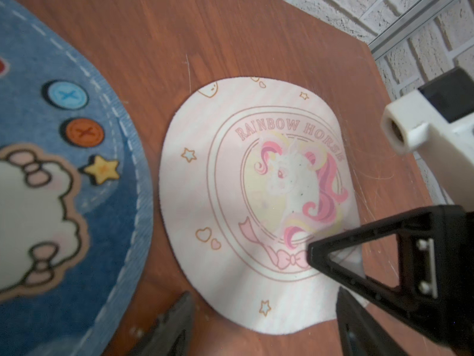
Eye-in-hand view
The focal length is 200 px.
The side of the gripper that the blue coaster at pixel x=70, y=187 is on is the left.
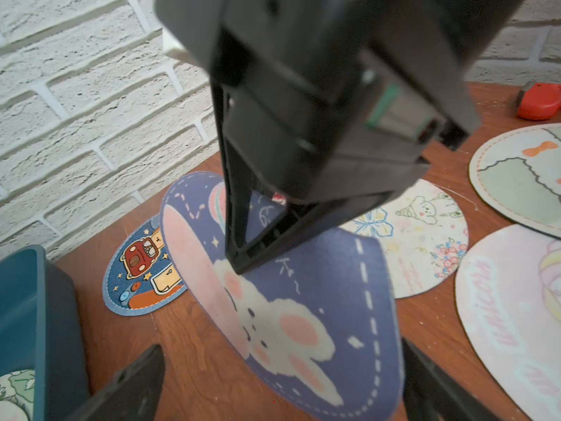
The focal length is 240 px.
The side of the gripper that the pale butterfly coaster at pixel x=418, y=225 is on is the right.
